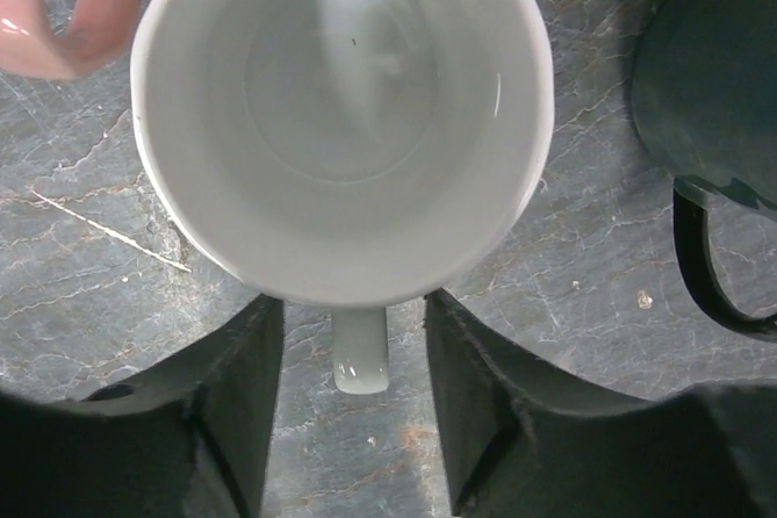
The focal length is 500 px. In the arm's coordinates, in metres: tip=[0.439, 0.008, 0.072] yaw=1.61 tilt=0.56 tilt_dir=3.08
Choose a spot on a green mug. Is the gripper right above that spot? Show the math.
Green mug: pixel (743, 71)
Spot straight below the gripper: (354, 297)
Gap right in the picture: about 0.106 m
Gap up in the picture: about 0.064 m
Picture right, in the arm's axes = (cos(yaw), sin(yaw)) = (cos(1.61), sin(1.61)) = (-0.039, 0.999)
Picture up, in the arm's axes = (-sin(yaw), cos(yaw)) = (-0.999, -0.039)
Move = gap right * picture right + gap up * picture up = 0.106 * (-0.039, 0.999) + 0.064 * (-0.999, -0.039) = (-0.068, 0.103) m
Target = tip + move = (0.439, 0.008) + (-0.068, 0.103) = (0.371, 0.111) m
Distance to move = sqrt((-0.068)^2 + 0.103^2) = 0.123 m
Lined up (within 0.02 m)? 0.123 >= 0.02, so no
